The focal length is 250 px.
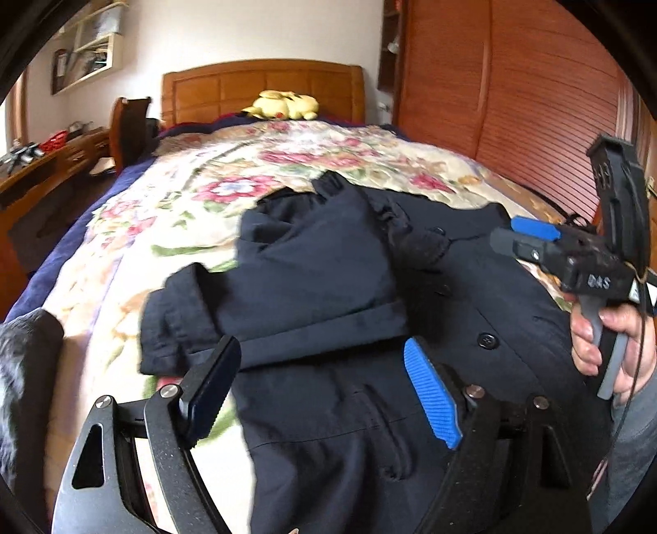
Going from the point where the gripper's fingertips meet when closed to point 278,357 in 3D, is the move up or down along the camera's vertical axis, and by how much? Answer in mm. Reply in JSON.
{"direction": "down", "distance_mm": 29}

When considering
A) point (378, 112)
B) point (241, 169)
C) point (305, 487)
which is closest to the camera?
point (305, 487)

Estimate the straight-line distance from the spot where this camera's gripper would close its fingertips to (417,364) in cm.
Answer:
5.2

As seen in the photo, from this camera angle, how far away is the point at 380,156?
0.889 metres

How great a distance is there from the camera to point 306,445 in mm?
146

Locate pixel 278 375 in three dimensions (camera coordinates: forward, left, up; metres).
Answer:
(0.194, 0.035, -0.081)

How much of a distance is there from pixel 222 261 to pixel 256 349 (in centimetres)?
18.0

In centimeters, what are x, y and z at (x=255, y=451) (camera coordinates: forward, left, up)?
(13.8, 4.5, -11.9)

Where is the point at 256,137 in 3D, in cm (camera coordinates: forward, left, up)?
(113.2, 33.2, 71.0)

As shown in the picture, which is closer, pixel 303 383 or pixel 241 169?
pixel 303 383

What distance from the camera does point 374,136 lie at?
4.146 ft

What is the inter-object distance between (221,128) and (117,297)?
51.30 inches

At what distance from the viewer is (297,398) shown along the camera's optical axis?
180 mm

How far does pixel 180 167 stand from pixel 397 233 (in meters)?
0.767

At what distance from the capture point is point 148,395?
0.559 feet

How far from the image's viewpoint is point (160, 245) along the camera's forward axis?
1.157 feet

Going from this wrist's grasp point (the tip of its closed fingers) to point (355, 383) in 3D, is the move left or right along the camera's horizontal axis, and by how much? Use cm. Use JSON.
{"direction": "right", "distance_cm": 2.8}

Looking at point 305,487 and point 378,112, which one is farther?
point 378,112

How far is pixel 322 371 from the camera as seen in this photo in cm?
20.3

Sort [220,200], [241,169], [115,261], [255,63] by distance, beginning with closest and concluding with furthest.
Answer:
[115,261] < [220,200] < [241,169] < [255,63]

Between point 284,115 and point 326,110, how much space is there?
405 millimetres

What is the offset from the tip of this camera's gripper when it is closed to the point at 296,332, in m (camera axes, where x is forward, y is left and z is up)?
(0.064, 0.019, -0.009)

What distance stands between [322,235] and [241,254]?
0.401 ft

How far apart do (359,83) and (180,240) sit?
1.864m

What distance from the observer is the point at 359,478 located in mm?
130

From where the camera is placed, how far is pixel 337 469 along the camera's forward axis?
0.442 ft

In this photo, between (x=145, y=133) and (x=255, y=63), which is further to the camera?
(x=255, y=63)
